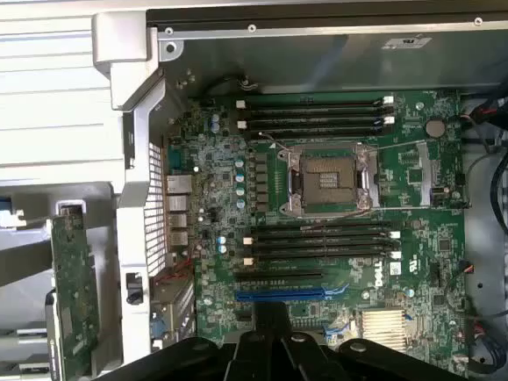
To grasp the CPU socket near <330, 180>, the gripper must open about 0.089 m.
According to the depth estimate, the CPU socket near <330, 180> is 0.356 m from the camera.
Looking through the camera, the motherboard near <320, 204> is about 0.357 m away.
